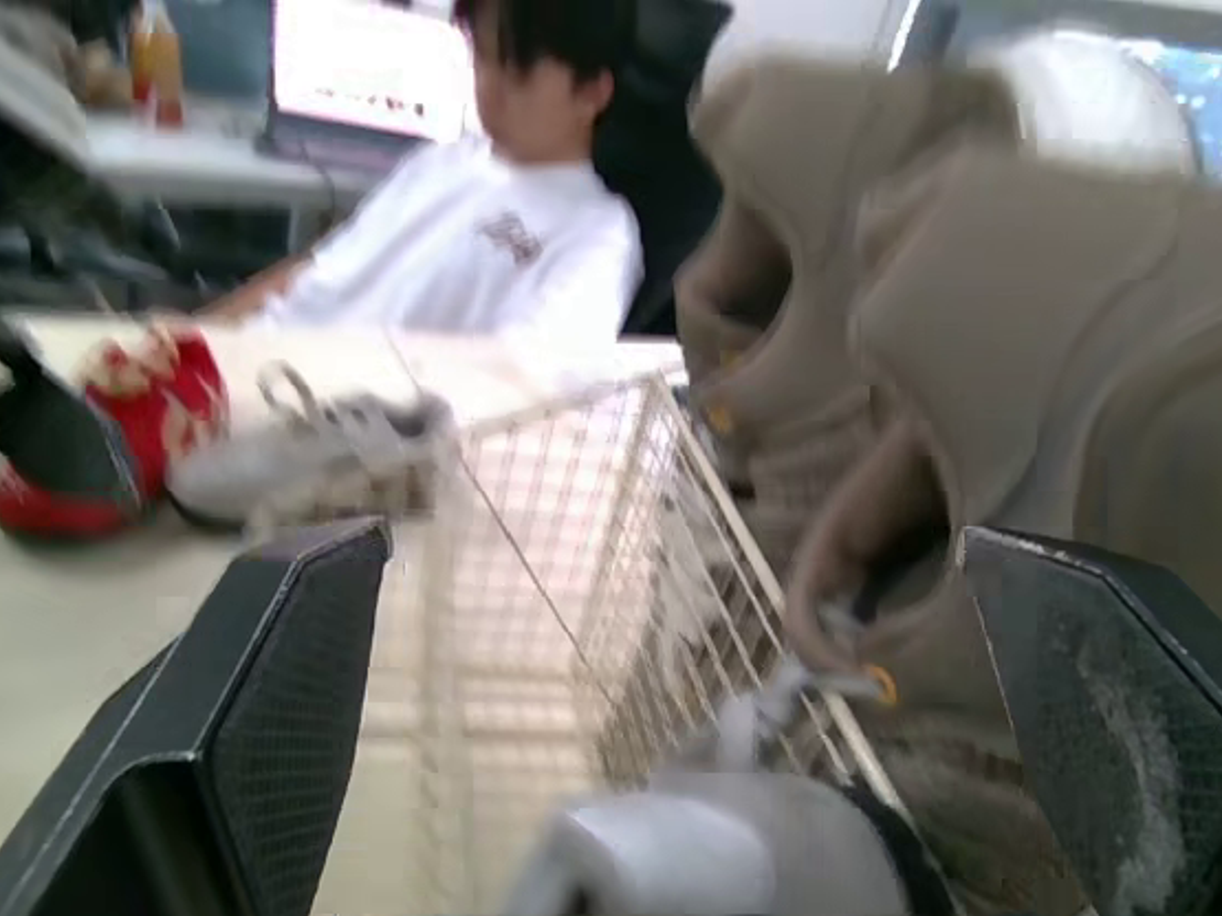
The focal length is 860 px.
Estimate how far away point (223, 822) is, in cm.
6.1
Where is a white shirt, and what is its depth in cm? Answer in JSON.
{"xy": [470, 245], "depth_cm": 92.9}
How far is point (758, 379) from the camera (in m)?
0.230
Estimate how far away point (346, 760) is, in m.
0.086
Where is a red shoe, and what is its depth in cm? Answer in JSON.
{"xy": [161, 393], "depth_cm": 48.5}
